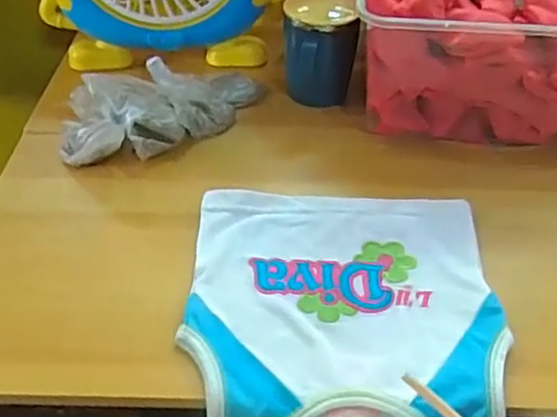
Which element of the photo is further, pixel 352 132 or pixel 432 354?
pixel 352 132

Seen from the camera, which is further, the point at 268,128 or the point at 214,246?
the point at 268,128

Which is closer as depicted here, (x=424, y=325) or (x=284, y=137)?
(x=424, y=325)

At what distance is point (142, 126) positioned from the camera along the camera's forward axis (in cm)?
61.3

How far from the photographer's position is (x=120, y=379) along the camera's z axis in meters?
0.454

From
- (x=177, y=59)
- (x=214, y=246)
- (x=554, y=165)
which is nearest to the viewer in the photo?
(x=214, y=246)

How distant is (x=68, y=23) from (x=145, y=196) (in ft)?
0.841

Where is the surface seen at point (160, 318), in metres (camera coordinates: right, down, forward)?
(-0.089, 0.083, 0.486)

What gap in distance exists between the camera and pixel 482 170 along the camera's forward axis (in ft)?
2.099

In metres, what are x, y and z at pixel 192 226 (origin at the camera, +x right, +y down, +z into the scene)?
(-0.074, 0.016, 0.554)

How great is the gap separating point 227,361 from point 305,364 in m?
0.055

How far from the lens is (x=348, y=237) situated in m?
0.543

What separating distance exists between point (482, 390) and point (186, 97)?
0.383 m

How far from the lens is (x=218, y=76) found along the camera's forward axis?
692 millimetres

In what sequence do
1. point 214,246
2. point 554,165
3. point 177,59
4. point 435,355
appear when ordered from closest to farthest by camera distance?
point 435,355 → point 214,246 → point 554,165 → point 177,59

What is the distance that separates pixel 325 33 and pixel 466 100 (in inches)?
5.95

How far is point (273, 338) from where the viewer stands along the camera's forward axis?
46.8cm

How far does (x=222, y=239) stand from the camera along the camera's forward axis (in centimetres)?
53.5

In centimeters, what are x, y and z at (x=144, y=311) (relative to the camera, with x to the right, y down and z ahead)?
(-10.2, 7.8, 49.0)

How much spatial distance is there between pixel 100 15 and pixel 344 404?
1.600 feet

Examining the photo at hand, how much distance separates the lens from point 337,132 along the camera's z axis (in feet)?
2.148

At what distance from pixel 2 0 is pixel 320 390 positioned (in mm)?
814

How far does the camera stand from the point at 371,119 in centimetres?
63.4
